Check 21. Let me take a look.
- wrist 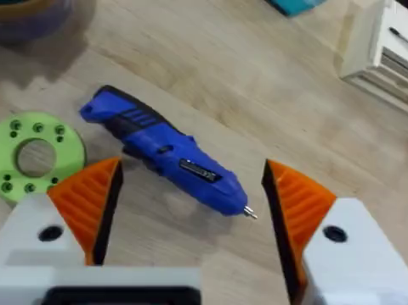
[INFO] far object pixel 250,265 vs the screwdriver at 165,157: pixel 250,265
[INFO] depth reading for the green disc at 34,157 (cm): 30.6
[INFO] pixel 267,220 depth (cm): 39.8
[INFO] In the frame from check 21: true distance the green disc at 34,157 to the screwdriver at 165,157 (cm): 13.2
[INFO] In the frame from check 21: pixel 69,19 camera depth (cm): 32.8
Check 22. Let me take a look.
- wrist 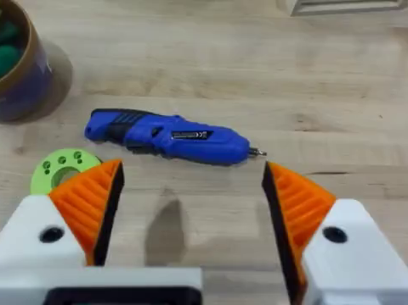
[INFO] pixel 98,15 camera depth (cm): 46.3
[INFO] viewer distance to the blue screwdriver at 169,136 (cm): 37.6
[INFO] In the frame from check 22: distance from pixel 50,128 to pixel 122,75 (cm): 12.3
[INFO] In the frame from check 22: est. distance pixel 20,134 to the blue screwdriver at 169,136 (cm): 20.6
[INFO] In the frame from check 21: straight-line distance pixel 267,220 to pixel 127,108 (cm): 22.3
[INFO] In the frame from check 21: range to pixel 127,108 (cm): 30.2
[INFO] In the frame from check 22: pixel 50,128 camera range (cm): 41.2
